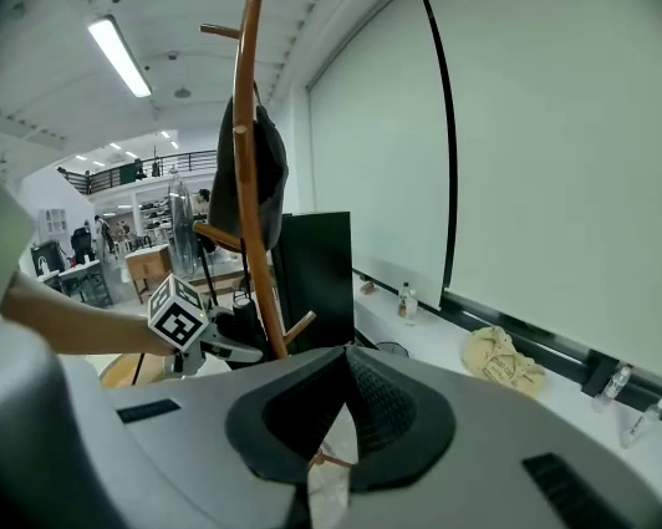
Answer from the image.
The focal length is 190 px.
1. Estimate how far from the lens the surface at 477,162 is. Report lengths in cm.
59.0 cm
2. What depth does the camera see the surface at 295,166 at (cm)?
199.2 cm
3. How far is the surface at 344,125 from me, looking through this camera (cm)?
135.7 cm
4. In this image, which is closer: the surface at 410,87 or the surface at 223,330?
The surface at 223,330
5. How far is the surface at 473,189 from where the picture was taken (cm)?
64.8 cm
